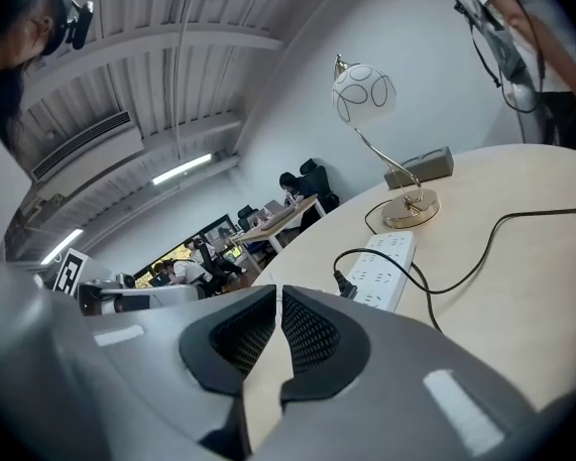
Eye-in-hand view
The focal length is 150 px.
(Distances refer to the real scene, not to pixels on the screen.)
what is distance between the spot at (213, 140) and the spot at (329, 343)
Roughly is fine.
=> About 385 centimeters apart.
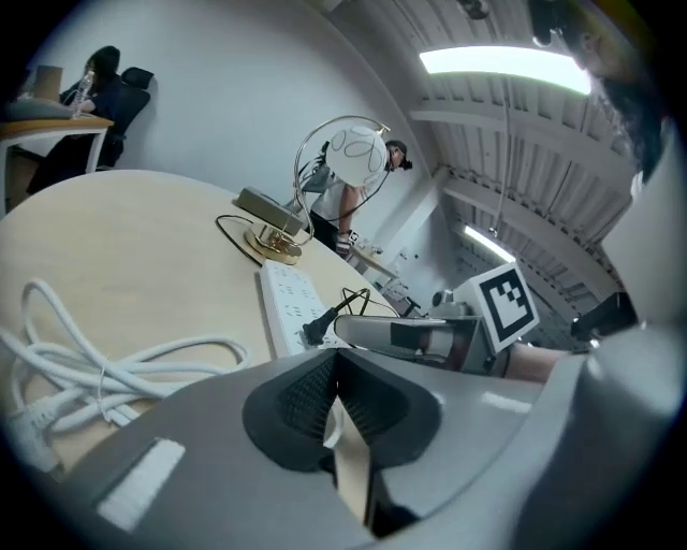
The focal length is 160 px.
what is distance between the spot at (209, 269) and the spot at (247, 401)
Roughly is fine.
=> About 21 centimeters apart.
